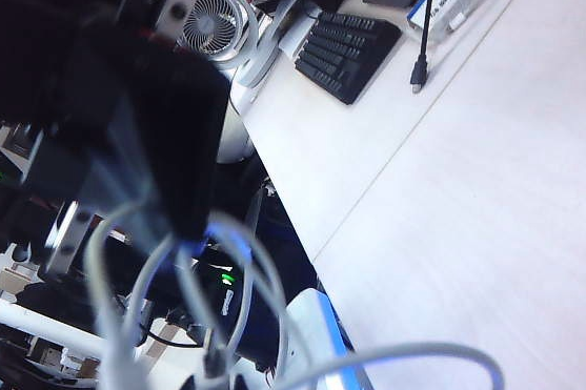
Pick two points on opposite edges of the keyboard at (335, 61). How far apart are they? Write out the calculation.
Actual span ~ 13.5 cm
Endpoints: (320, 85), (364, 18)
Span in the image = sqrt((364 - 320)**2 + (85 - 18)**2) = 80 px
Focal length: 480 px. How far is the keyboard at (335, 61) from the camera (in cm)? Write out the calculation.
Distance from the camera = focal length * actual span / span in the image = 480 * 13.5 / 80 = 81.0 cm
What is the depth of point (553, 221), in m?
0.355
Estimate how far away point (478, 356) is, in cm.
34.2
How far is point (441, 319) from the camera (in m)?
0.399
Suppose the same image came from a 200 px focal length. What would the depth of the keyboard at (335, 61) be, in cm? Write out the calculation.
Distance from the camera = focal length * actual span / span in the image = 200 * 13.5 / 80 = 33.8 cm
